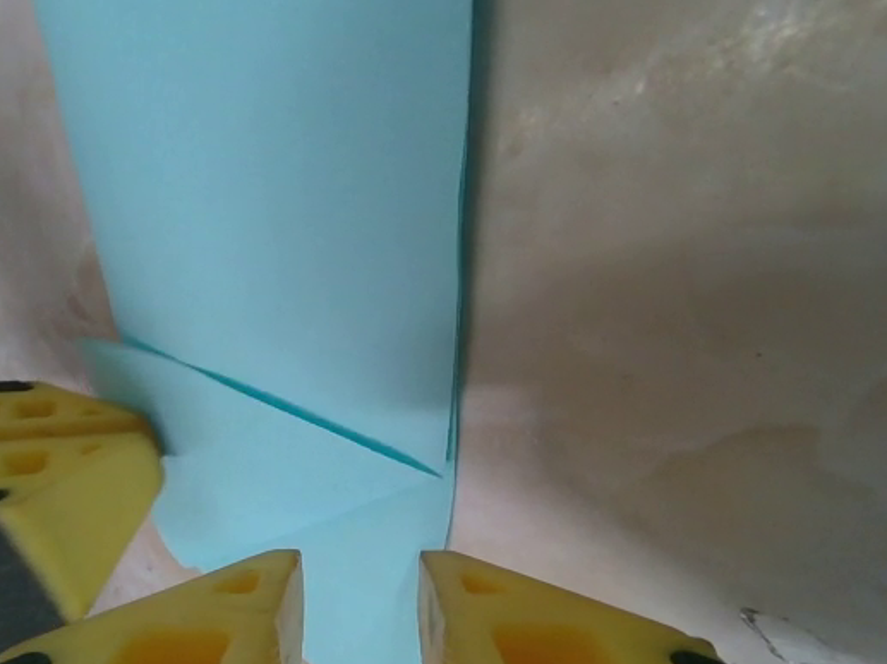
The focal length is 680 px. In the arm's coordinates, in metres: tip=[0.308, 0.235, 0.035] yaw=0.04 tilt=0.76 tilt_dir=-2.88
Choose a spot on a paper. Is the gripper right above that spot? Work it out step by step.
Paper: pixel (263, 69)
Going straight down, the gripper lands at: (466, 485)
Gap right in the image ≈ -0.041 m
Gap up in the image ≈ 0.058 m
Image right, in the arm's axes = (cos(yaw), sin(yaw)) = (cos(0.04), sin(0.04)) = (0.999, 0.040)
Image up, in the arm's axes = (-sin(yaw), cos(yaw)) = (-0.040, 0.999)
Move = gap right · image right + gap up · image up = -0.041 · (0.999, 0.040) + 0.058 · (-0.040, 0.999) = (-0.043, 0.056) m
Goal = tip + move = (0.308, 0.235) + (-0.043, 0.056) = (0.265, 0.291) m
Distance to move = √((-0.043)² + 0.056²) = 0.071 m
Lined up (within 0.02 m)? 0.071 ≥ 0.02, so no
